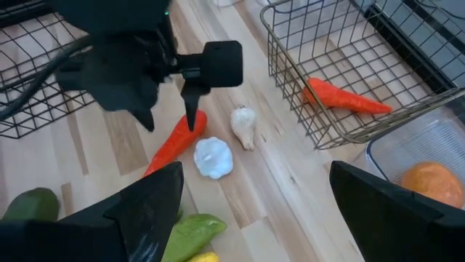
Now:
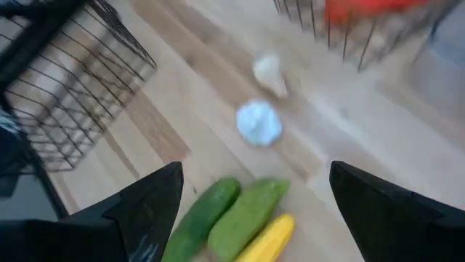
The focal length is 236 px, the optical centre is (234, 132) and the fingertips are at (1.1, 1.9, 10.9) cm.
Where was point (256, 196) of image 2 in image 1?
[193, 228]
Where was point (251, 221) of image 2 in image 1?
[180, 250]
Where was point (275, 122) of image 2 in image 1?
[228, 161]
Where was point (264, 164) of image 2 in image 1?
[208, 197]
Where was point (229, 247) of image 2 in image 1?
out of view
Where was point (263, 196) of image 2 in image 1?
[199, 229]
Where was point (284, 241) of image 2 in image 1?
out of view
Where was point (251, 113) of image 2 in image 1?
[209, 145]
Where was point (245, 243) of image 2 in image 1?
out of view
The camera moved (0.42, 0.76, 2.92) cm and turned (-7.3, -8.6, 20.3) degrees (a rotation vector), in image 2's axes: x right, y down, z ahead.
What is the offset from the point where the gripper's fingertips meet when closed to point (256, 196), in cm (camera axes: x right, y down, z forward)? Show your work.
Match in image 1: (193, 228)
Lens distortion: small
Corrected for the turn = (193, 228) rotated by (7.3, 8.6, -20.3) degrees = (258, 196)
Disparity in x = 258 - 256 = 2 px, too small to triangulate
Estimated depth: about 28.2 cm
Right of the camera = (x - centre x) * depth / focal length = (256 - 234) * 28.2 / 236 = 2.6 cm
Down from the camera = (y - centre y) * depth / focal length = (196 - 132) * 28.2 / 236 = 7.6 cm
From the fingertips = (right, down, depth) - fingertips = (2.6, 7.6, 28.2) - (1.1, 1.9, 10.9) = (1.5, 5.7, 17.3) cm
Would closing now pinch that exact spot? no
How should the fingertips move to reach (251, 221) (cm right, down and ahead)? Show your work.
Match in image 1: (180, 250)
Lens distortion: small
Corrected for the turn = (180, 250) rotated by (7.3, 8.6, -20.3) degrees = (254, 219)
Disparity in x = 254 - 251 = 3 px, too small to triangulate
Estimated depth: about 27.7 cm
Right of the camera = (x - centre x) * depth / focal length = (251 - 234) * 27.7 / 236 = 2.0 cm
Down from the camera = (y - centre y) * depth / focal length = (221 - 132) * 27.7 / 236 = 10.4 cm
From the fingertips = (right, down, depth) - fingertips = (2.0, 10.4, 27.7) - (1.1, 1.9, 10.9) = (0.9, 8.5, 16.8) cm
Would closing now pinch that exact spot? no
